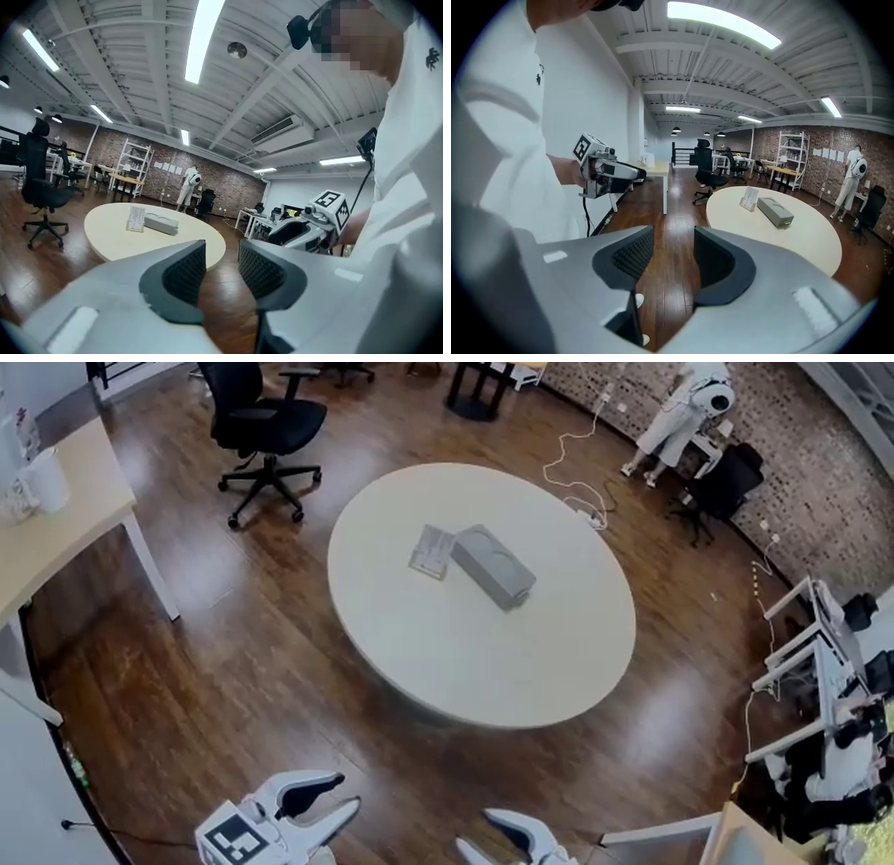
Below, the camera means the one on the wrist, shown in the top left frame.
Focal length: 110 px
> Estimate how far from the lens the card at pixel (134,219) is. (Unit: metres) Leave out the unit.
0.530
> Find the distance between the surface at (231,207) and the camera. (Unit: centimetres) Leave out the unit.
508.8
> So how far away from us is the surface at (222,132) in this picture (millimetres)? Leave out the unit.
3021
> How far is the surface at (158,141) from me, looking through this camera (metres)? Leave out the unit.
4.009
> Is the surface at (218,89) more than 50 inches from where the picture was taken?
Yes
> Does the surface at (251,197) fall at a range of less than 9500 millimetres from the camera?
Yes
